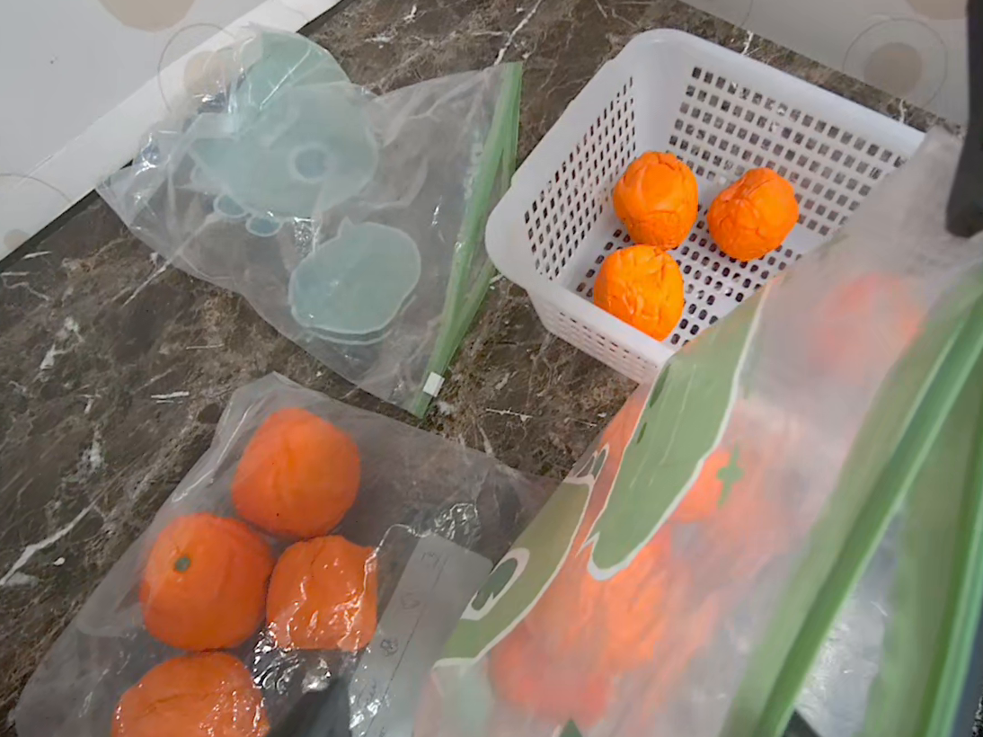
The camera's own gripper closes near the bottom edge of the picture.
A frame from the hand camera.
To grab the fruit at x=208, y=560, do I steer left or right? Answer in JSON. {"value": "left"}
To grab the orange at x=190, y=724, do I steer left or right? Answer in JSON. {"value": "left"}
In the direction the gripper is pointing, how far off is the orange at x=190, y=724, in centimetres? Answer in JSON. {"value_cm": 13.2}
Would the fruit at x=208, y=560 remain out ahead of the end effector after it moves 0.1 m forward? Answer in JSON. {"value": true}
